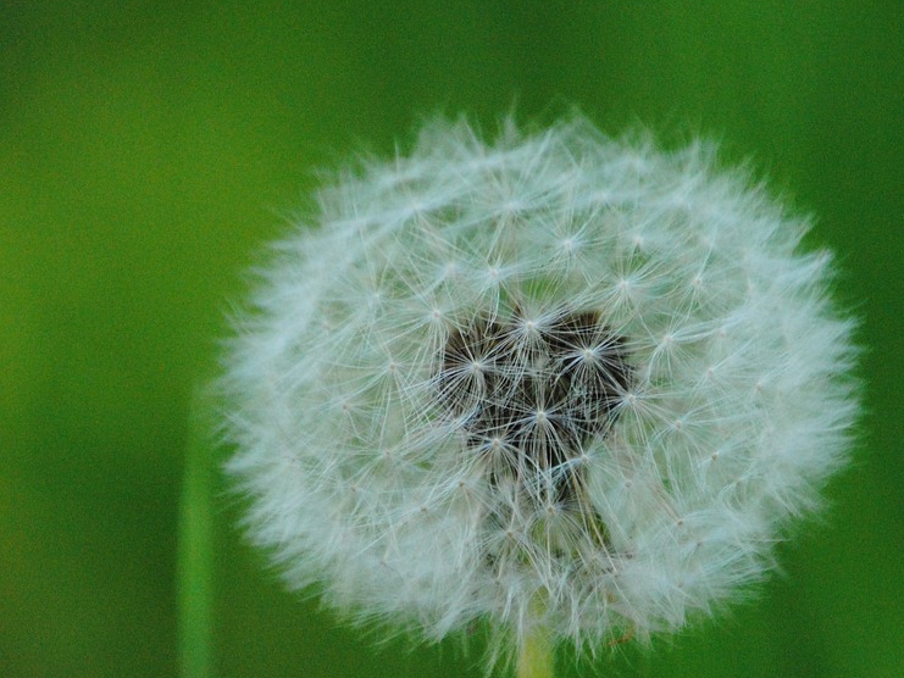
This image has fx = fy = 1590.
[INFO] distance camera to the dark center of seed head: 10.9cm
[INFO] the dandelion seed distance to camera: 10.9cm
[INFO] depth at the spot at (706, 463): 11.5cm
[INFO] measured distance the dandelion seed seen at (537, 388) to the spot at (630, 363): 0.9cm
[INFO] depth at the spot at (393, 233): 12.3cm
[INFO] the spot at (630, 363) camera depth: 11.4cm
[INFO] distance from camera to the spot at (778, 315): 12.2cm
